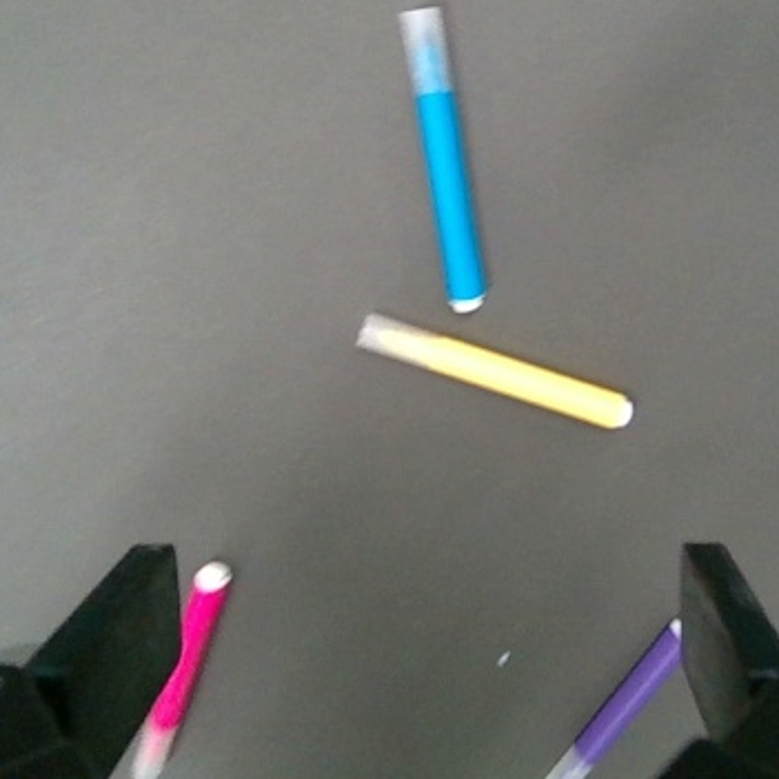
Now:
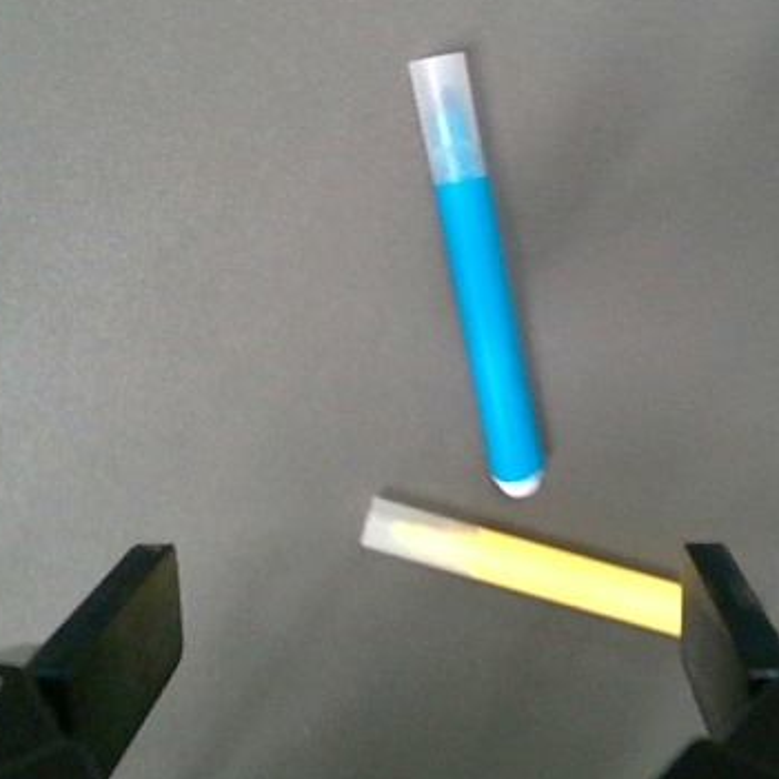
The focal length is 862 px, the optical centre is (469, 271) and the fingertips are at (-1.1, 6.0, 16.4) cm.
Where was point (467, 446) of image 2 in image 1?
[433, 278]
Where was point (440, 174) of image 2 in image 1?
[419, 88]
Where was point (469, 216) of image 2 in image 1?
[440, 117]
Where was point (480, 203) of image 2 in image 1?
[449, 108]
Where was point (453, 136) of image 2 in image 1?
[431, 63]
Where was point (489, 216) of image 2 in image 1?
[455, 118]
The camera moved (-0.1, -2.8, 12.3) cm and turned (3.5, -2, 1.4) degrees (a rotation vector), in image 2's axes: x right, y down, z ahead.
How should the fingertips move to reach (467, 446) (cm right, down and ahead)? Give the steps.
Same point in image 1: (433, 278)
Lens distortion: small
Corrected for the turn = (433, 278) rotated by (-3.5, 2, -1.4) degrees = (464, 331)
Disparity in y = 331 - 446 = -115 px
Pixels from centre = 331 - 271 = 60 px
Depth = (focal length * move down - pixels from centre * move ahead) / disparity = (862 * (-2.8) - 60 * 12.3) / (-115) = (-2413.6 - 738) / (-115) = -3151.6 / (-115) = 27.4 cm
Right of the camera = (x - centre x) * depth / focal length = (467 - 469) * 27.4 / 862 = -0.1 cm
Down from the camera = (y - centre y) * depth / focal length = (446 - 271) * 27.4 / 862 = 5.6 cm
From the fingertips = (right, down, depth) - fingertips = (-0.1, 5.6, 27.4) - (-1.1, 6.0, 16.4) = (1.0, -0.4, 11.0) cm
Between the fingers? no
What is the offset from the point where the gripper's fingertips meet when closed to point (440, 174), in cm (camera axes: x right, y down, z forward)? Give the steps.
Same point in image 1: (419, 88)
Lens distortion: small, but the parallax is too slight for a reliable depth
Estimated depth ≈ 24.5 cm
Right of the camera = (x - centre x) * depth / focal length = (440 - 469) * 24.5 / 862 = -0.8 cm
Down from the camera = (y - centre y) * depth / focal length = (174 - 271) * 24.5 / 862 = -2.8 cm
From the fingertips = (right, down, depth) - fingertips = (-0.8, -2.8, 24.5) - (-1.1, 6.0, 16.4) = (0.3, -8.8, 8.1) cm
Between the fingers? no
